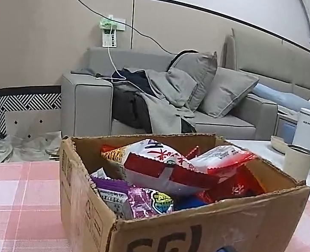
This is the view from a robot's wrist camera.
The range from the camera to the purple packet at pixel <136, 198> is 0.190 m.
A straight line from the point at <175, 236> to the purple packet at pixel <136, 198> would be 0.049 m long.
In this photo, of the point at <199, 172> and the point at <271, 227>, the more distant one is the point at <199, 172>.
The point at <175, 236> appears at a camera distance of 0.152 m.
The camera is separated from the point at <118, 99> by 1.631 m.
